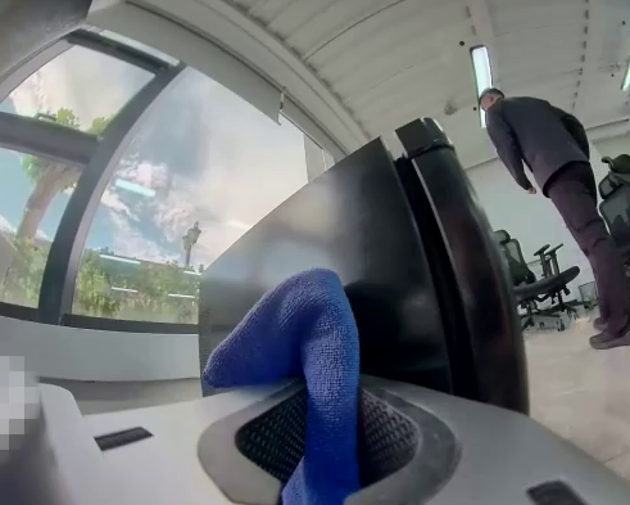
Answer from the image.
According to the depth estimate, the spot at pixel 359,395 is 7.5 cm from the camera.
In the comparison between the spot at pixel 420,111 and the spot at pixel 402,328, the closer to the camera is the spot at pixel 402,328.
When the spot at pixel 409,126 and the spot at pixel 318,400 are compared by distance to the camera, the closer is the spot at pixel 318,400.
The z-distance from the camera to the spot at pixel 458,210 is 8.0 cm.
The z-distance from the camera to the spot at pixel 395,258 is 9.3 cm.
